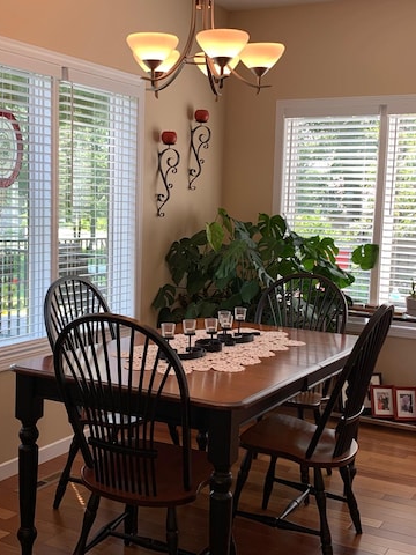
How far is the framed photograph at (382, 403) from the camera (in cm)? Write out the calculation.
Edge pixels: (382, 386), (382, 418)
Real span: about 21.1 cm
Apparent span = 418 - 386 = 32 px
Focal length: about 710 px
Distance = focal length * real span / apparent span = 710 * 21.1 / 32 = 468.2 cm
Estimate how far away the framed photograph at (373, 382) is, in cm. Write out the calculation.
Edge pixels: (378, 372), (367, 415)
Real span: about 29.6 cm
Apparent span = sqrt((378 - 367)^2 + (415 - 372)^2) = 44 px
Distance = focal length * real span / apparent span = 710 * 29.6 / 44 = 477.6 cm
